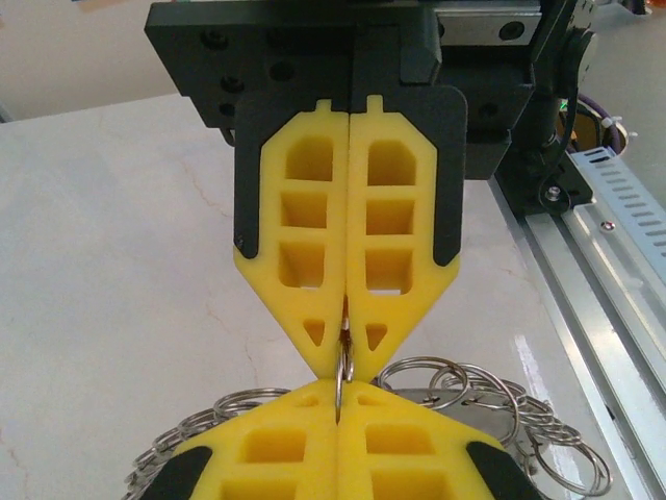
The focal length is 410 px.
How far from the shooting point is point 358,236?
0.299 feet

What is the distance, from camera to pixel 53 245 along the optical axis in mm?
435

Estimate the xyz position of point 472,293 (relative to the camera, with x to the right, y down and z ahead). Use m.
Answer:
(0.110, 0.035, 0.324)

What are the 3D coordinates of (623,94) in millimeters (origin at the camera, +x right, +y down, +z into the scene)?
(335, -179, 468)

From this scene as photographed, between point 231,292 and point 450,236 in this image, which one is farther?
point 231,292

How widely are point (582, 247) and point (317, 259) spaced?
0.316 m

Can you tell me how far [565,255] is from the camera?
33.4 cm

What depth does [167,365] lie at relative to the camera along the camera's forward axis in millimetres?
320

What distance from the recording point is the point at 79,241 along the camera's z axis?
0.432 metres

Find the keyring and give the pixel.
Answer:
(344, 363)

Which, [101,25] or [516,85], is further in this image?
[101,25]

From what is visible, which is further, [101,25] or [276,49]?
[101,25]

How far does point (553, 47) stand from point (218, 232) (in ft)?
1.083

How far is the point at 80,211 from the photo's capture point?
1.529ft

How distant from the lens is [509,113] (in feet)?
0.416

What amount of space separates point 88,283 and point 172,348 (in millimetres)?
130

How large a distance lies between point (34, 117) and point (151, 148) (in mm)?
349

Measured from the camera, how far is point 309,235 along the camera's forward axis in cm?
9.4
